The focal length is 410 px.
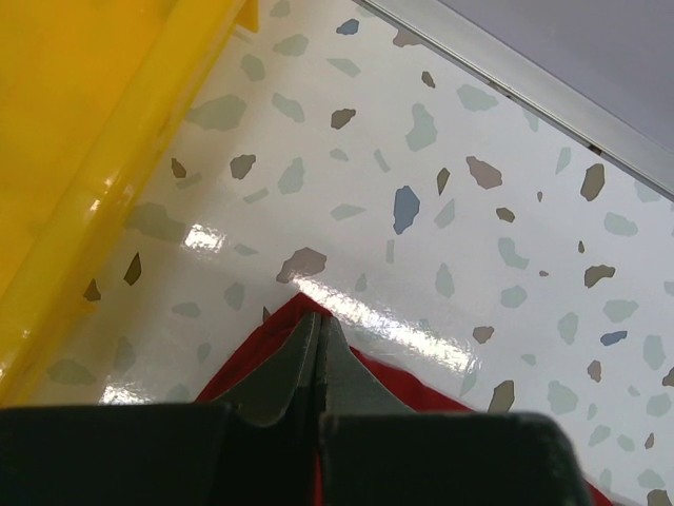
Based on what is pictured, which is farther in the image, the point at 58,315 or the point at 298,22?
the point at 298,22

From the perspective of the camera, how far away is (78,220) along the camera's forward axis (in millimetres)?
104

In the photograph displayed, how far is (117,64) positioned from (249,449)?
0.173 m

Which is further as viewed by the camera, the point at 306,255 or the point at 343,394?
the point at 306,255

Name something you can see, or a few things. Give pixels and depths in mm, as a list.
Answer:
- dark red t-shirt (411,391): 186 mm

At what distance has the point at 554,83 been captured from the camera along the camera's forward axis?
20.3cm

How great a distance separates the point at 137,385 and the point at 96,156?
100mm

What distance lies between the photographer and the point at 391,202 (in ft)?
0.611

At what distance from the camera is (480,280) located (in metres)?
0.195

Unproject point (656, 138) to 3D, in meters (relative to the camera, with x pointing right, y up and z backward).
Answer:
(0.164, 0.062, -0.212)

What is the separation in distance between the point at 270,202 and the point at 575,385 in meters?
0.175

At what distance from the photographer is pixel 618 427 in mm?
210

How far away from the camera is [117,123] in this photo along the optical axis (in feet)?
0.349

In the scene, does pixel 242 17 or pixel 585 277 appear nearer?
pixel 242 17

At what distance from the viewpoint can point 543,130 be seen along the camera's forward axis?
0.202 metres

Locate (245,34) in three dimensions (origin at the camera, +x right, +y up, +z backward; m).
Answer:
(-0.042, 0.095, -0.174)

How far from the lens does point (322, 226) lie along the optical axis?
0.180 metres

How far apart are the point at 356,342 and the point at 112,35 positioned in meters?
0.161
